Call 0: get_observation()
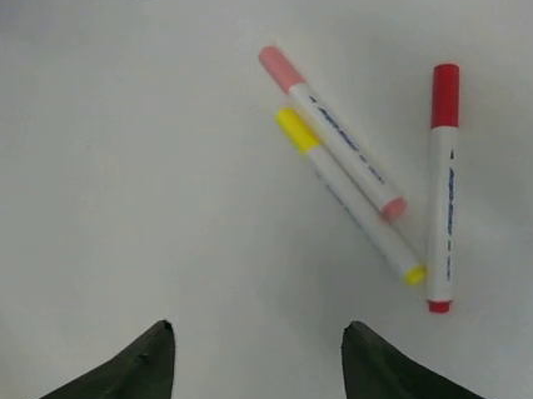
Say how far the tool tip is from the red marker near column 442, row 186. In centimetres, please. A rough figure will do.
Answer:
14 cm.
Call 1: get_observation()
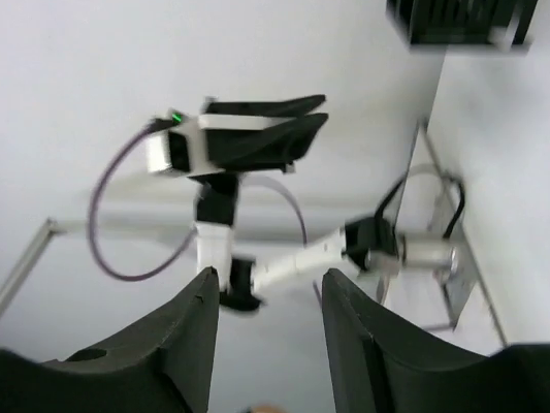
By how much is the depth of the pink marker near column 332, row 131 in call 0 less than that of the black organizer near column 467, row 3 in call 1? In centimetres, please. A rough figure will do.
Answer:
15 cm.
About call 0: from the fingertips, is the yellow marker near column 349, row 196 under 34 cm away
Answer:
Yes.
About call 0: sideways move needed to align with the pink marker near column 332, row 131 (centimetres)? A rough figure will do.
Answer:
4 cm to the right.
